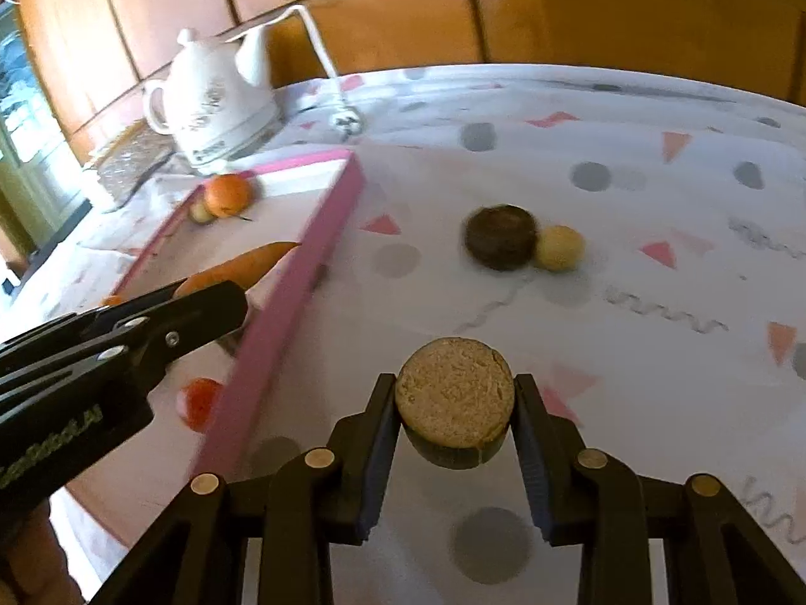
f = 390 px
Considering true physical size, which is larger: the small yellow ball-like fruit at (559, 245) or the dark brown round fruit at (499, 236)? The dark brown round fruit.
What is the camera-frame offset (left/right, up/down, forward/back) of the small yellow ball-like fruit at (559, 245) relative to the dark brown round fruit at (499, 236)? 3.2 cm right, 0.5 cm down, 0.7 cm back.
